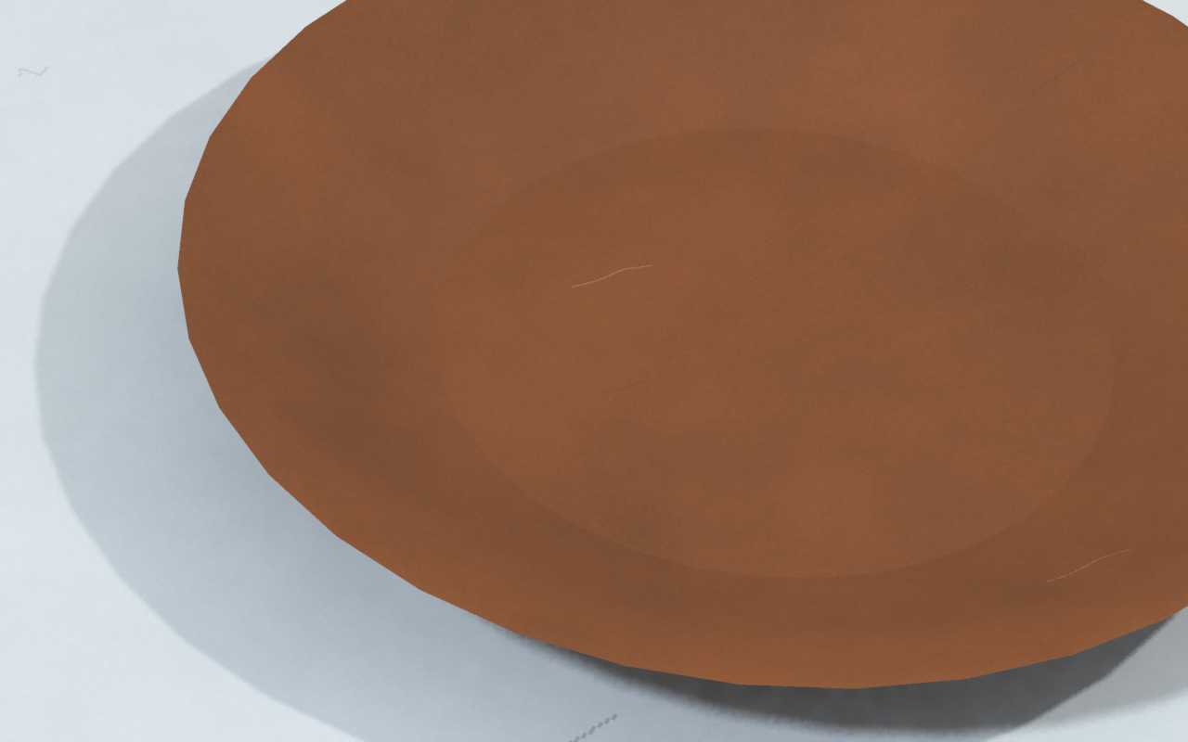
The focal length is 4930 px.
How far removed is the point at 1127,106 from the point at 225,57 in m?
0.172

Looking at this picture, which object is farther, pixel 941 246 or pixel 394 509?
pixel 941 246

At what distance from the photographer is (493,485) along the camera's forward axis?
0.848 metres

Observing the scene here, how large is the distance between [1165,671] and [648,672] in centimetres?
8.7

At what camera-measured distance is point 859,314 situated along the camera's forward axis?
0.888m

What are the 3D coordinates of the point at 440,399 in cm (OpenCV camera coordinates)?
(-2.7, 0.5, 86.5)

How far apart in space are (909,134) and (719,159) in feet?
0.120

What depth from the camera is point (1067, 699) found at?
82.4 cm

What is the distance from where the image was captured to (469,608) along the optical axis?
0.800 m

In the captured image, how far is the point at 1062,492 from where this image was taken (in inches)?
33.67

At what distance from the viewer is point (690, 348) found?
87.9cm

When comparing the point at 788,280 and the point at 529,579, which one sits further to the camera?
the point at 788,280

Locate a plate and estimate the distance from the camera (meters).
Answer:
[722,320], 0.885 meters

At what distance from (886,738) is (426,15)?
18.5 cm

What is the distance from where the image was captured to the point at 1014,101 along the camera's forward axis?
0.926 meters

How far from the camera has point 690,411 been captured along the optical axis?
0.867 m

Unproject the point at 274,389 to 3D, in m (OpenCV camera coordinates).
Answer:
(-0.055, 0.003, 0.844)

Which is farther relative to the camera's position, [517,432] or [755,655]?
[517,432]
